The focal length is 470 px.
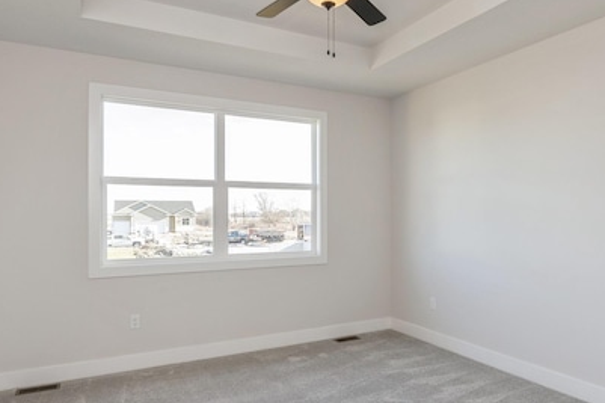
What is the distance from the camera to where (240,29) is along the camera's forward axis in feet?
12.6

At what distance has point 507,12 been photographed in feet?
9.90

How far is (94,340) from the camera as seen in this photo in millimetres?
4077

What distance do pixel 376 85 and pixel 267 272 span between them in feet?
7.20

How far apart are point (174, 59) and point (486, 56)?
8.72ft

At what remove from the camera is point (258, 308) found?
467 centimetres

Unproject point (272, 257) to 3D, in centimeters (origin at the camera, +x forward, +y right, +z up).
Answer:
(479, -29, -57)

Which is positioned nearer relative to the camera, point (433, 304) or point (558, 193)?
point (558, 193)

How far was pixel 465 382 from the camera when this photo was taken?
3534 mm

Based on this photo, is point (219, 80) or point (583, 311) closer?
point (583, 311)

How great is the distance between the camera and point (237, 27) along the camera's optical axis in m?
3.83

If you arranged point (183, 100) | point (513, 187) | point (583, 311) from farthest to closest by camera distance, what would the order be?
point (183, 100), point (513, 187), point (583, 311)

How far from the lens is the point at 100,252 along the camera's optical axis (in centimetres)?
412

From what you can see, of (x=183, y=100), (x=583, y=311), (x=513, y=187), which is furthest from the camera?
(x=183, y=100)

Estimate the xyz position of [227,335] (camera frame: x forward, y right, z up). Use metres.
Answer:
(4.51, -0.70, -1.28)

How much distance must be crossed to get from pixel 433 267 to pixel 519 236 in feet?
3.75

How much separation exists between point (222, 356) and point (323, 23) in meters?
3.07

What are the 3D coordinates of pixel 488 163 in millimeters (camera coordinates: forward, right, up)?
(4032, 1656, 335)

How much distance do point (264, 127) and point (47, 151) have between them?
1897 mm

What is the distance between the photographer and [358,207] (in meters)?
5.18

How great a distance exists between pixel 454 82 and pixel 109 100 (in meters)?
3.11

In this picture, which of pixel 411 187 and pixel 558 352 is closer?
pixel 558 352

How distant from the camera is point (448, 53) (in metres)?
3.82
